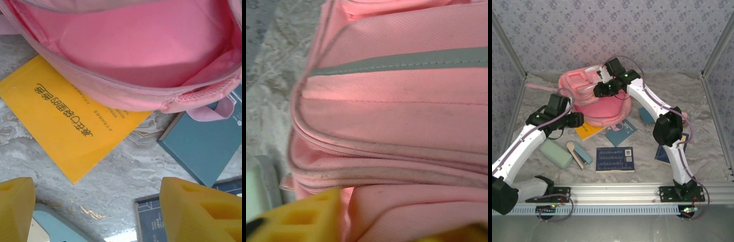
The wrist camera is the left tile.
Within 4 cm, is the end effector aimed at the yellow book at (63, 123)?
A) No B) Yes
A) No
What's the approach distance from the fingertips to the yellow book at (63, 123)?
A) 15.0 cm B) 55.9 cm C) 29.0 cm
A) 15.0 cm
